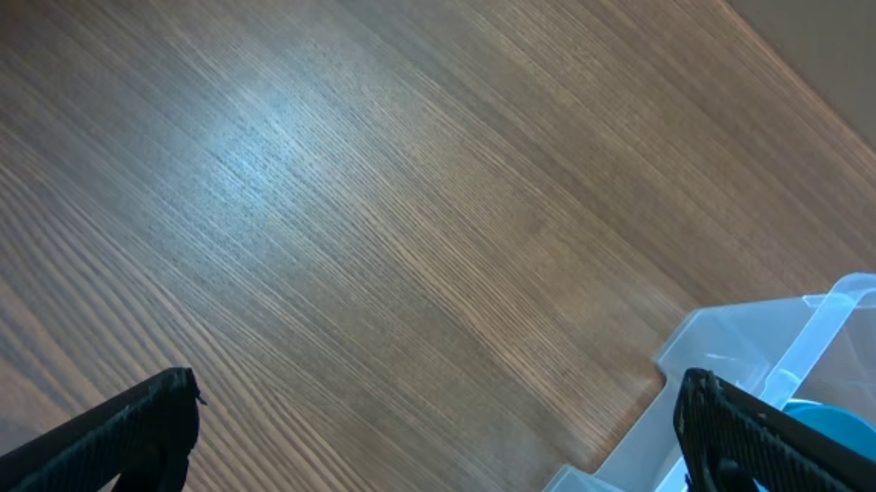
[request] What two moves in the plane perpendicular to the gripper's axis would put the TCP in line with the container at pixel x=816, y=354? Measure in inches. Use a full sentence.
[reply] The sideways and vertical offset from the gripper's axis to the container at pixel x=816, y=354 is 7.7 inches to the right and 4.1 inches down.
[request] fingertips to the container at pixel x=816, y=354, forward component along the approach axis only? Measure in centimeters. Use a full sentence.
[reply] Projected onto the approach axis, the distance from the fingertips to the container at pixel x=816, y=354 comes to 12.8 centimeters.
